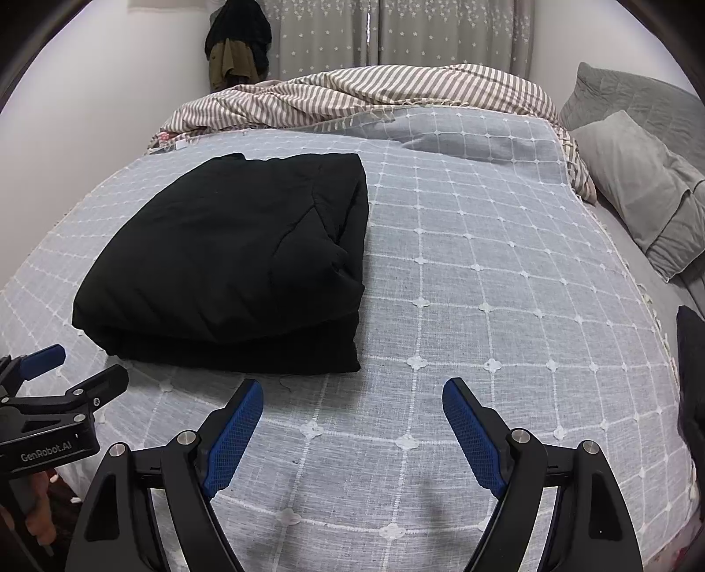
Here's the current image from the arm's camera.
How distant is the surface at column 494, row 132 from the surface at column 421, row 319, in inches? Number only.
25.9
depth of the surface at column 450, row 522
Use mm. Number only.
139
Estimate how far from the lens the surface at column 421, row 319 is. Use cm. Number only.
25.5
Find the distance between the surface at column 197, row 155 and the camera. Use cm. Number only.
62.0
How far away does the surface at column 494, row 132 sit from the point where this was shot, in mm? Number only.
553
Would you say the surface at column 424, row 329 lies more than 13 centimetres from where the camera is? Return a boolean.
True
